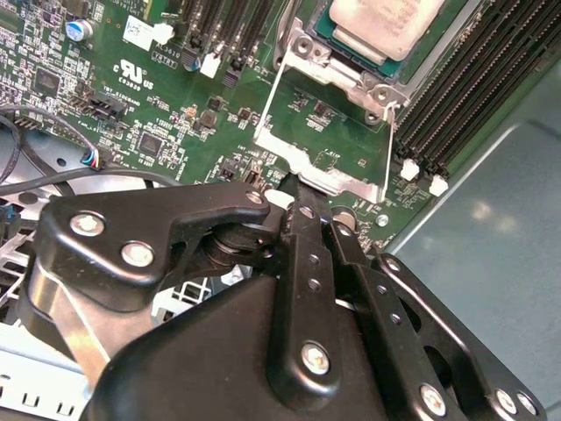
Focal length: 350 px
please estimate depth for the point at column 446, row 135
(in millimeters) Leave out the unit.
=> 189
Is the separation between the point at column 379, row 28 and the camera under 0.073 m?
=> Nope.
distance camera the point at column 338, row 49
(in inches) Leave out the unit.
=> 6.5
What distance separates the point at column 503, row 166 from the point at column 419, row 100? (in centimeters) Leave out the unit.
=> 5.5
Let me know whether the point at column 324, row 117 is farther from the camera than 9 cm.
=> Yep.
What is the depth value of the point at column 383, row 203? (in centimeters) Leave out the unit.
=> 21.6
